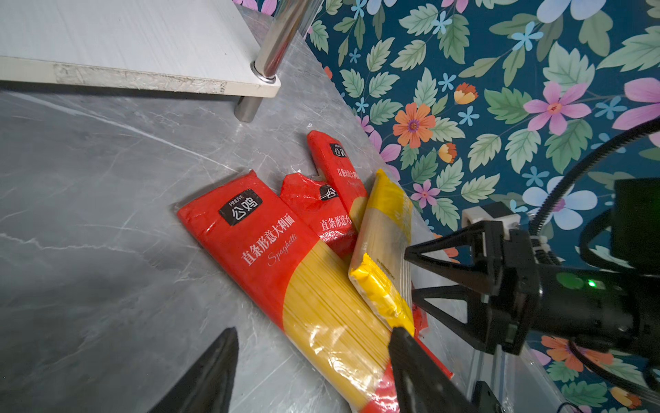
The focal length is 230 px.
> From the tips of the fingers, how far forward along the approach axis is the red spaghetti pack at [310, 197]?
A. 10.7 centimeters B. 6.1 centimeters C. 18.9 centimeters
C
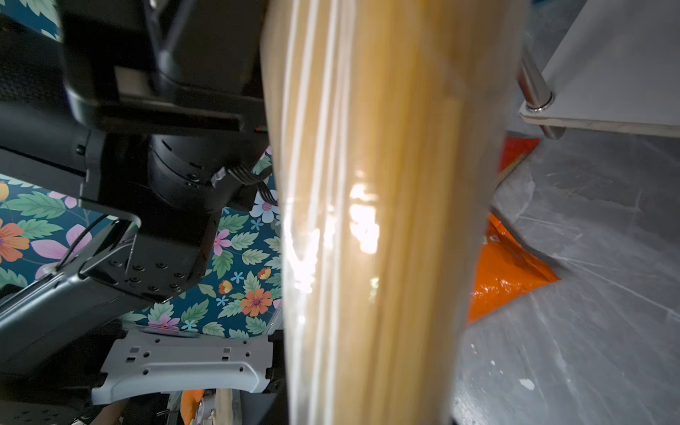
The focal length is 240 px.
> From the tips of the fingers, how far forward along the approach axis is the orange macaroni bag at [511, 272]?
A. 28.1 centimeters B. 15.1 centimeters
B
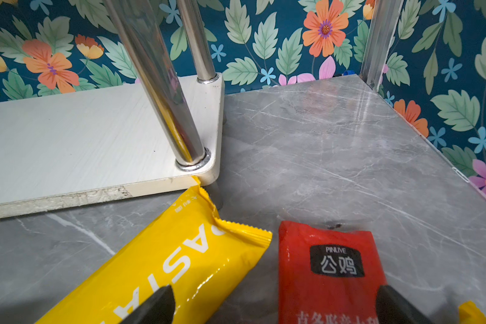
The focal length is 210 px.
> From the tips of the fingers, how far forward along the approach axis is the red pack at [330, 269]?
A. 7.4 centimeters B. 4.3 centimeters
B
